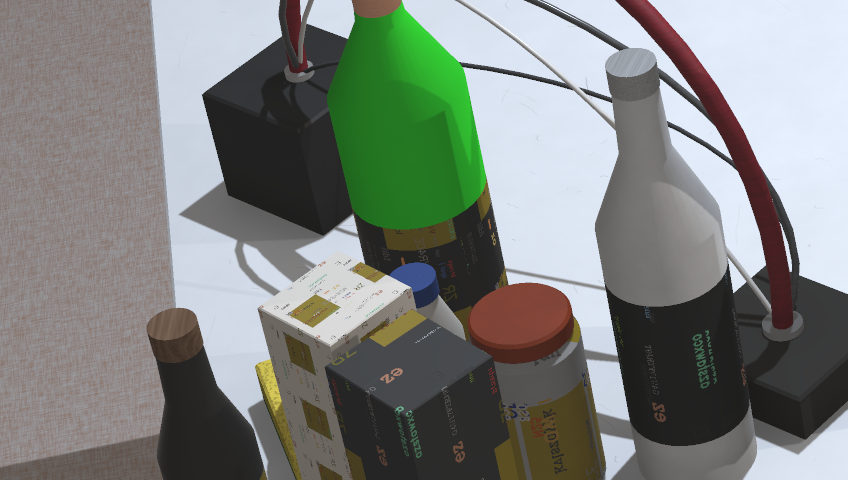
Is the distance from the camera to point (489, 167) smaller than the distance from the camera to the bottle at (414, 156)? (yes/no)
no
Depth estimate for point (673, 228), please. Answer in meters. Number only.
2.00
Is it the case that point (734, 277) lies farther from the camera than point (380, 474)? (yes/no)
yes
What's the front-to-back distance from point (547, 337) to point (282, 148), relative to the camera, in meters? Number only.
0.33
